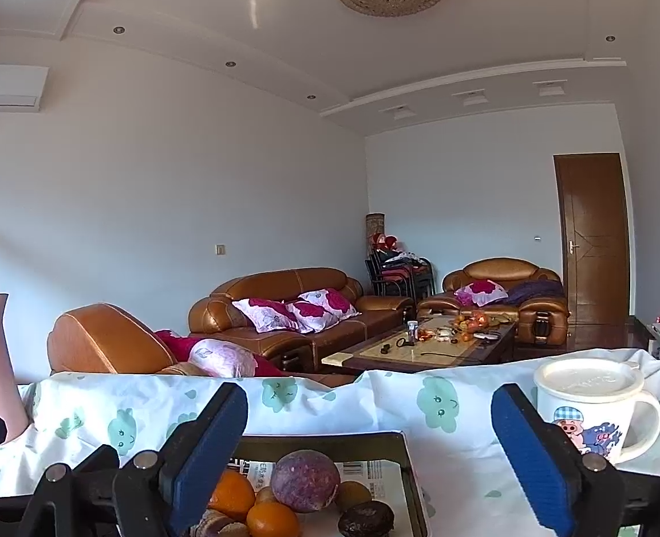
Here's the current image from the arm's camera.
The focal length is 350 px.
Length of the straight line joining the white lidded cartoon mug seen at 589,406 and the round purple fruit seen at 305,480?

0.21 metres

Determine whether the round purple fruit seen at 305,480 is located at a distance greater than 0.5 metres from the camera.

no

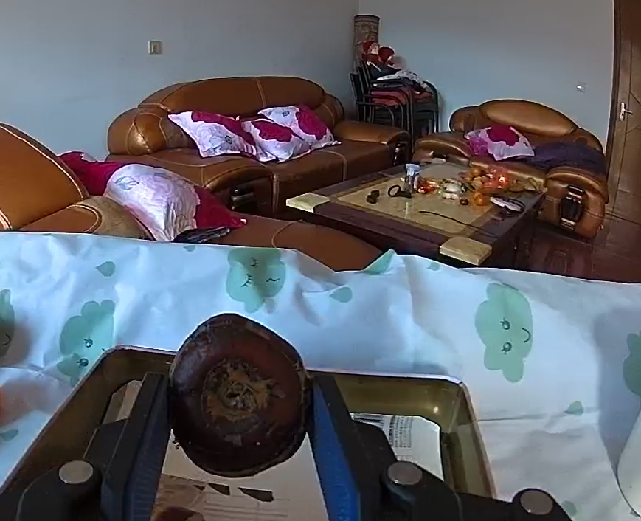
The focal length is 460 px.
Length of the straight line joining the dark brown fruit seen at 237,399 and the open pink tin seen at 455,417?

0.17 metres

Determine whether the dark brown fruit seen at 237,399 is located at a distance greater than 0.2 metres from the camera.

no

